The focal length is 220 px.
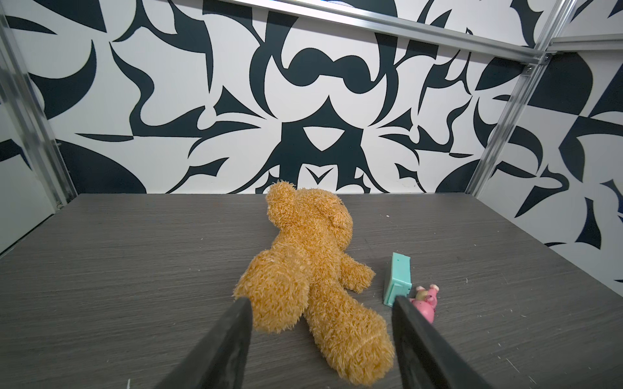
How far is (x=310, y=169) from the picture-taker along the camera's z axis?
63.8cm

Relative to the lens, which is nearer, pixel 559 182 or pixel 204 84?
pixel 204 84

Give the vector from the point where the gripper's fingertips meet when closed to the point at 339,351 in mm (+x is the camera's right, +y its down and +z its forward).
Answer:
(22, 113, 135)

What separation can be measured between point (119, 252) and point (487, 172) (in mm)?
1032

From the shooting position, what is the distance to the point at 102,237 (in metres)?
0.394

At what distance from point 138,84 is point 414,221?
0.708m

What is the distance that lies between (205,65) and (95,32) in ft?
0.610

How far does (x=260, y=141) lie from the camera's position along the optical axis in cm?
57.0

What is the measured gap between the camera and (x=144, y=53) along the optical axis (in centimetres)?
43.7

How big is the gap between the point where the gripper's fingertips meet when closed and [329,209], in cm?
28.4

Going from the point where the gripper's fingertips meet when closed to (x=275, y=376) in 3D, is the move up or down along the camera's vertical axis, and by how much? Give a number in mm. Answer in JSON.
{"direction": "down", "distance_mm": 160}

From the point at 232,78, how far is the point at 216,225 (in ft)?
1.016

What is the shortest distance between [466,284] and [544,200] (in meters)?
0.441

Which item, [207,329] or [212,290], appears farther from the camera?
[212,290]

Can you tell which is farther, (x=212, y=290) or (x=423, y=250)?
(x=423, y=250)

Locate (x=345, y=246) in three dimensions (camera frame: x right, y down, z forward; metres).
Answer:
(0.050, 0.108, 0.414)

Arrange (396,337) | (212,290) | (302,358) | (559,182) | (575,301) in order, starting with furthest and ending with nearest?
(559,182) > (575,301) > (212,290) > (302,358) > (396,337)

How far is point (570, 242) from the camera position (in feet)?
1.883

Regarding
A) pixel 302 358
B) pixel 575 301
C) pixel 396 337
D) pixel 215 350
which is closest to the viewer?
pixel 215 350

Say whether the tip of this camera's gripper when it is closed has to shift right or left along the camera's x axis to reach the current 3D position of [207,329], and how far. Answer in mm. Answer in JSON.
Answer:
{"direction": "left", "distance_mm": 148}

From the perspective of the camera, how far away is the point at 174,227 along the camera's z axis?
0.440 metres

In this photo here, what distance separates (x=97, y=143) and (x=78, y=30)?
0.203 meters

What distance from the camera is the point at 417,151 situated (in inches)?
27.63

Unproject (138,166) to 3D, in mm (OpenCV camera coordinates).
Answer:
(-438, -44, 523)

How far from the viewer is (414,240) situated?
0.512m

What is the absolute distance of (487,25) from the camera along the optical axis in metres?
0.570

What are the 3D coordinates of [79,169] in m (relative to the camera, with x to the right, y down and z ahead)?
(-0.550, -0.035, 0.496)
